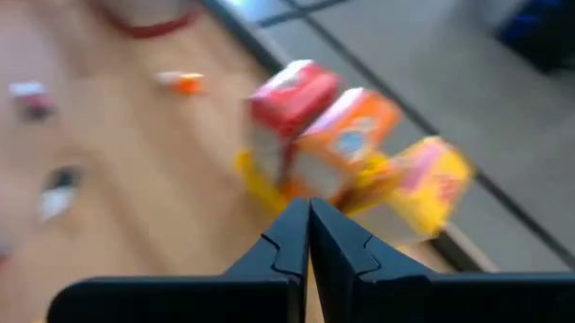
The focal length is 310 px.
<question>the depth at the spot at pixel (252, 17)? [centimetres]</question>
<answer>The range from the camera to the spot at pixel (252, 17) is 180.1 cm.</answer>
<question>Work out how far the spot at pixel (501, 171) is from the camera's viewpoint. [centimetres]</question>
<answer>The scene depth at the spot at pixel (501, 171) is 158.0 cm.</answer>
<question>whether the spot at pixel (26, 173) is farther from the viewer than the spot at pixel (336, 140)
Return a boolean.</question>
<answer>True</answer>
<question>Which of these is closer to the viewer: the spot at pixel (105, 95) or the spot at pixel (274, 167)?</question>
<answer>Of the two, the spot at pixel (105, 95) and the spot at pixel (274, 167), the one nearest the camera is the spot at pixel (274, 167).</answer>
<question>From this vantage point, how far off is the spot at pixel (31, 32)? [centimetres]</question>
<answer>Measured from the camera, the spot at pixel (31, 32) is 37.8 cm away.</answer>
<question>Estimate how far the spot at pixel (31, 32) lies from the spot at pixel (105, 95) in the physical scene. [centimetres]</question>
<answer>The vector from the spot at pixel (105, 95) to the spot at pixel (31, 32) has a length of 14.0 cm.</answer>
